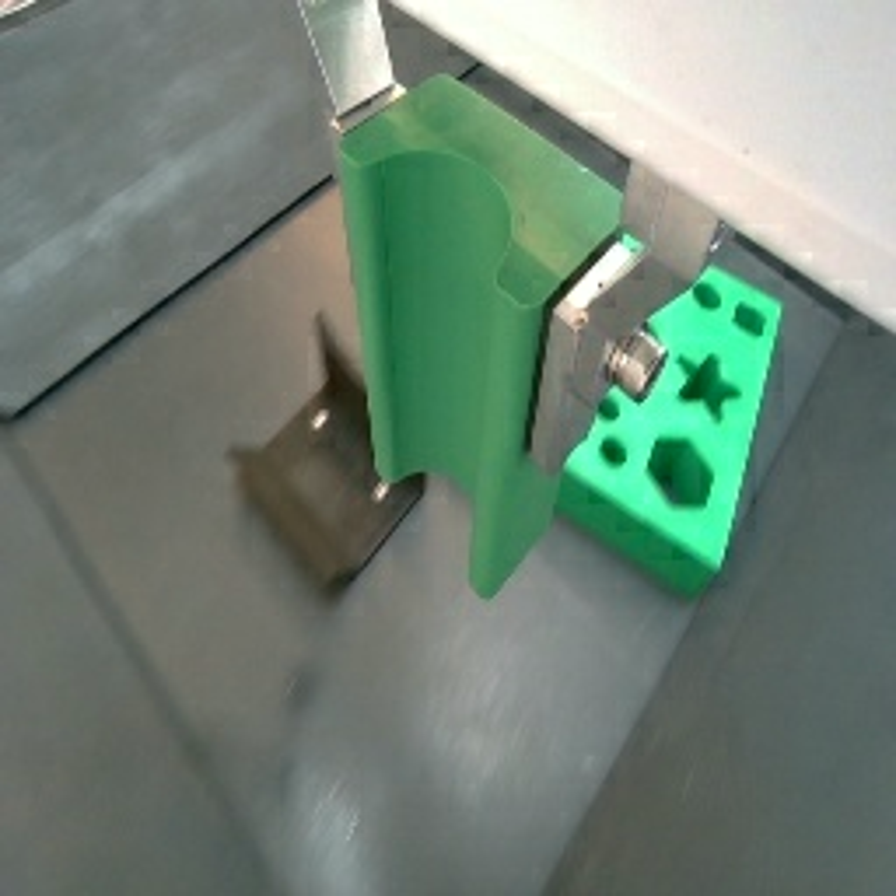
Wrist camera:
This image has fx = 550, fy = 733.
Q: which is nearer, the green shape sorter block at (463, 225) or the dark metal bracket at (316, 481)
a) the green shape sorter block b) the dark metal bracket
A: a
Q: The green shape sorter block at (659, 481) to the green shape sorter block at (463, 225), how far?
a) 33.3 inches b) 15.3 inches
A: b
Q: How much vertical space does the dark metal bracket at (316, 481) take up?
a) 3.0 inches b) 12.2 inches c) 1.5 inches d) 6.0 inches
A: c
